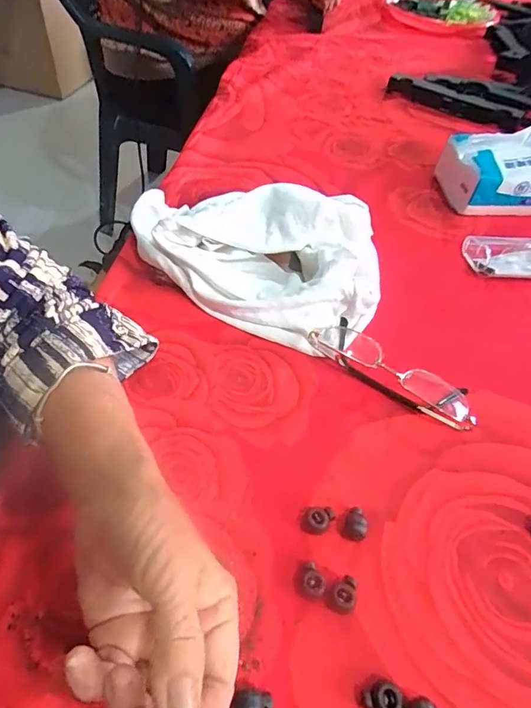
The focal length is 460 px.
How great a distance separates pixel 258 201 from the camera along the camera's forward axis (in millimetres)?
412

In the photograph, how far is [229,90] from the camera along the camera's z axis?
0.665m

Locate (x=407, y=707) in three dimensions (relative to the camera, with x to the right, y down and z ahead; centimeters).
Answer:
(6.7, 17.0, 22.6)

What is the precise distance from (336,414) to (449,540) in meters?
0.107

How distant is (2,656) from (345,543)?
7.55 inches

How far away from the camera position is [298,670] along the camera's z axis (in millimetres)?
241

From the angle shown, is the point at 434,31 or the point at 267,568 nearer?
the point at 267,568

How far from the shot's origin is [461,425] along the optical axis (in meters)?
0.332

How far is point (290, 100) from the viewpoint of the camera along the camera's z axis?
66.4 cm

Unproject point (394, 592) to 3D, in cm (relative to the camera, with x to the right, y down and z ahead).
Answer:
(7.3, 13.7, 26.8)

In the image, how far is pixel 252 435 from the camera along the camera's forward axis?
321 millimetres

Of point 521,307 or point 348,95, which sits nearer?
point 521,307

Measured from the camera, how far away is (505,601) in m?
0.268

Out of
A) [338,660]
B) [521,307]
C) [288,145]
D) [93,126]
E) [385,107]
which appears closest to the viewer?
[338,660]

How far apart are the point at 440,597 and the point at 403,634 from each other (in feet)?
0.101

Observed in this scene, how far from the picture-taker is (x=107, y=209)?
3.640ft

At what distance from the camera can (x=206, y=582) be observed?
8.65 inches

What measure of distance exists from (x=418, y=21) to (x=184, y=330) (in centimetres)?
84.8

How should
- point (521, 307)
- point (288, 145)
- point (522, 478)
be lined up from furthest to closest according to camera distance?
point (288, 145) → point (521, 307) → point (522, 478)

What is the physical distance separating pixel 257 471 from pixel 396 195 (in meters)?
0.377

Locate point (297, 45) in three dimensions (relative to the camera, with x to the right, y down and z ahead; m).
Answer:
(0.051, -0.524, 0.772)

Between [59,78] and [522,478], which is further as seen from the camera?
[59,78]

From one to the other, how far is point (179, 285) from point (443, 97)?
0.525m
